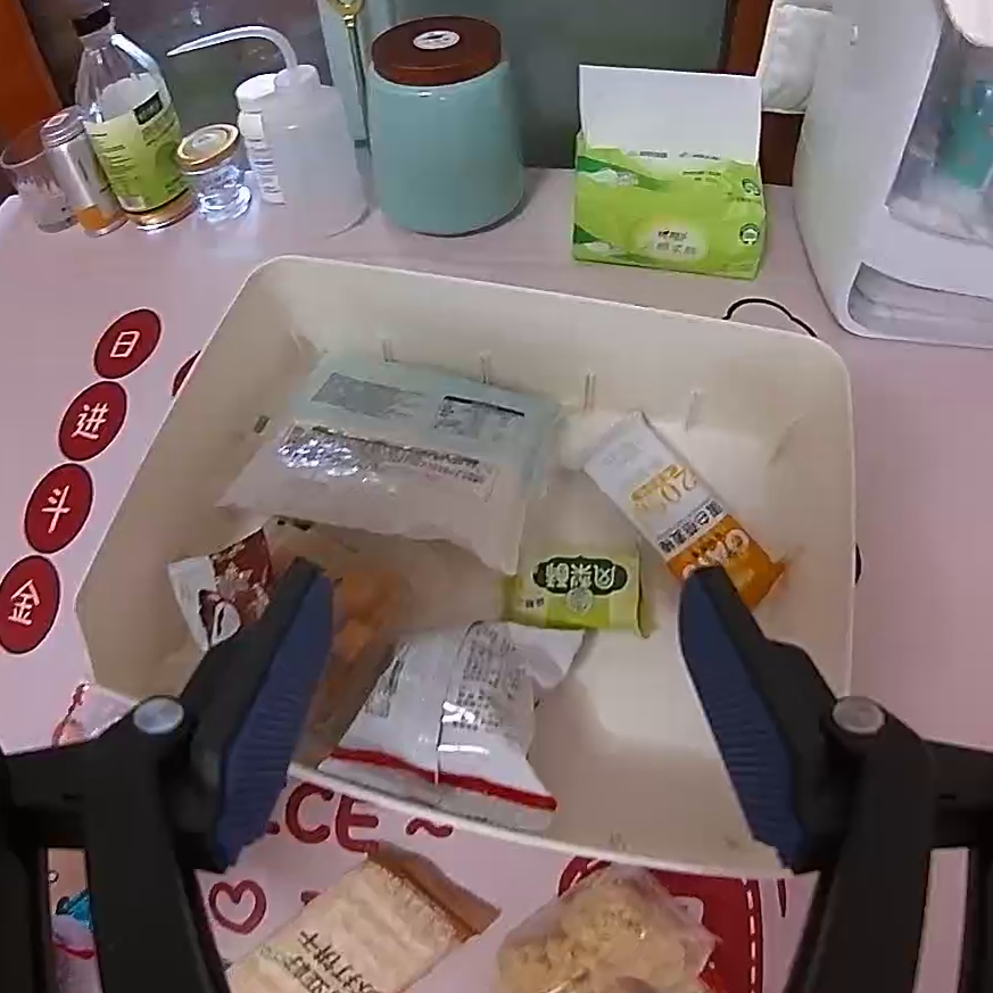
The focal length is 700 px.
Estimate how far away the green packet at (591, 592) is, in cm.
33.2
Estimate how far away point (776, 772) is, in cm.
7.0
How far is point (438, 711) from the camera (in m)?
0.237
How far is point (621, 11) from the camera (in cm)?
46.1
